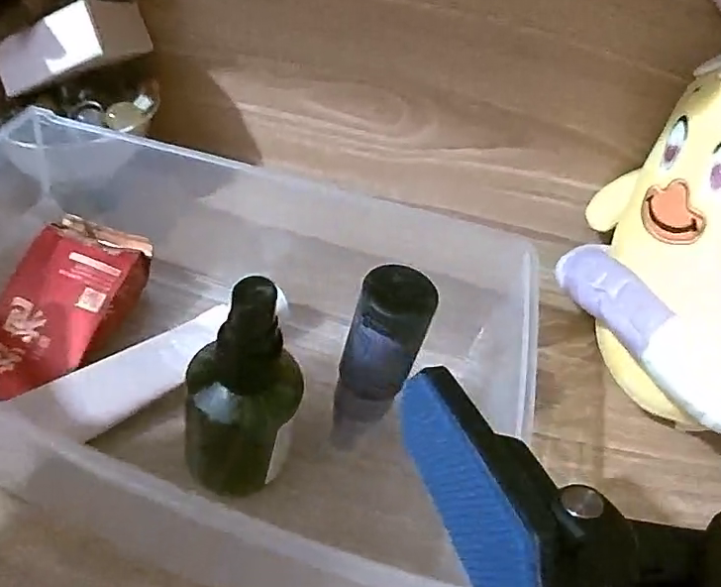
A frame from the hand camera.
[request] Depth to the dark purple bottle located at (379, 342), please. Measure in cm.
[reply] 20.0 cm
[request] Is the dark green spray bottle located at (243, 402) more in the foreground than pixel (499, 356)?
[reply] Yep
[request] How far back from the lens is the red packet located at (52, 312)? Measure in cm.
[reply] 25.3 cm
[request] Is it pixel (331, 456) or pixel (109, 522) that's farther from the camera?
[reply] Pixel (331, 456)
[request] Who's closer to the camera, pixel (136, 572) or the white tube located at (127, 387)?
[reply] Pixel (136, 572)
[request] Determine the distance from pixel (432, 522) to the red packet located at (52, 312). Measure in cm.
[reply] 19.1 cm
